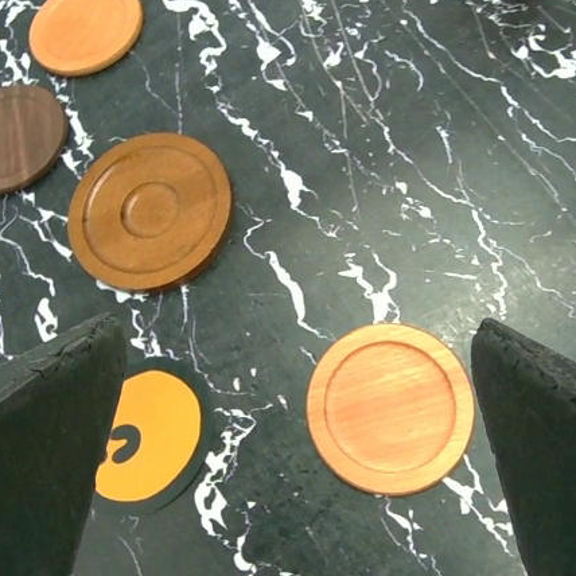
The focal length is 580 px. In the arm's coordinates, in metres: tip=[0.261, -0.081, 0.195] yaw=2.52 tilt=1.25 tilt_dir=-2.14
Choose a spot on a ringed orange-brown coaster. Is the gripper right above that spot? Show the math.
Ringed orange-brown coaster: at (389, 388)
Going straight down, the gripper lands at: (346, 409)
Offset right in the image ~ 0.023 m
Offset up in the image ~ 0.010 m
Image right, in the arm's axes = (cos(yaw), sin(yaw)) = (cos(2.52), sin(2.52)) = (-0.813, 0.582)
Image up, in the arm's axes = (-sin(yaw), cos(yaw)) = (-0.582, -0.813)
Move = offset right * image right + offset up * image up = 0.023 * (-0.813, 0.582) + 0.010 * (-0.582, -0.813) = (-0.025, 0.005) m
Target = tip + move = (0.261, -0.081) + (-0.025, 0.005) = (0.236, -0.076) m
Distance to move = sqrt((-0.025)**2 + 0.005**2) = 0.025 m
Lined up (within 0.02 m)? 0.025 >= 0.02, so no
